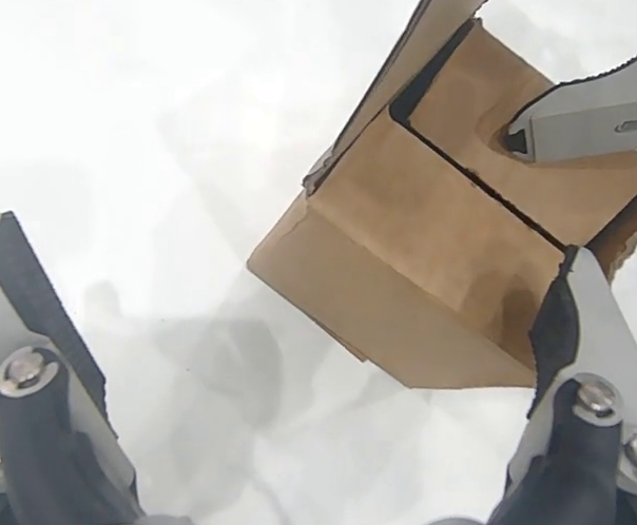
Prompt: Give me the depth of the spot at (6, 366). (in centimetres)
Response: It's 7.6 cm away.

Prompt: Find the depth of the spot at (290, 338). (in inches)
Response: Around 7.5 in.

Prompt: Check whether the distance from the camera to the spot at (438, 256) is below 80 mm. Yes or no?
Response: No.

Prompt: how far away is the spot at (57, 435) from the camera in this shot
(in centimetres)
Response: The spot at (57, 435) sits about 7.1 cm away.

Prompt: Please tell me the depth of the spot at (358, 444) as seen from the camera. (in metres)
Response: Close to 0.190 m.

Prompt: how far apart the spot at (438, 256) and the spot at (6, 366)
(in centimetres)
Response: Best guess: 9.7 cm.

